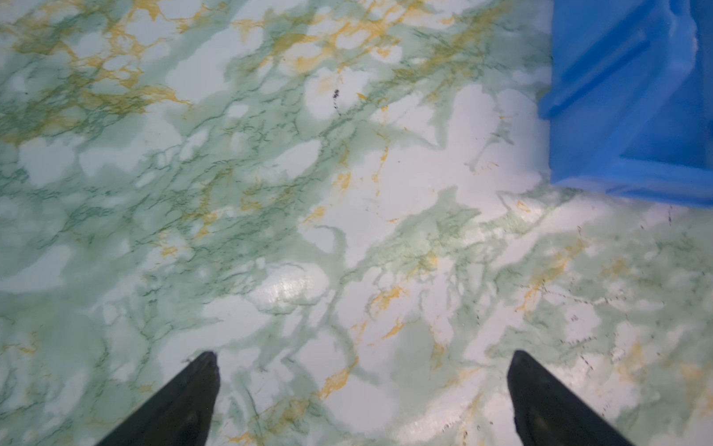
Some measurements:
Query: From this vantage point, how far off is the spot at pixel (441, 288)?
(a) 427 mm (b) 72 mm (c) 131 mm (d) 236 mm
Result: d
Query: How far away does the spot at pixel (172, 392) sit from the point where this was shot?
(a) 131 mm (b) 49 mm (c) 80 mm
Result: c
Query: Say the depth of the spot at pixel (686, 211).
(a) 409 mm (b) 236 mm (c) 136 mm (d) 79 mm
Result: b
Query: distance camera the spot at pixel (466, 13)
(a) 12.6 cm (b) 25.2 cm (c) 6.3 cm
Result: b
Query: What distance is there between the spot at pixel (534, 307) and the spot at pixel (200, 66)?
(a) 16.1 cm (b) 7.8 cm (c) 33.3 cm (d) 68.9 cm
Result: c
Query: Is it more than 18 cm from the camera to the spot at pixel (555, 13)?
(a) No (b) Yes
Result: b
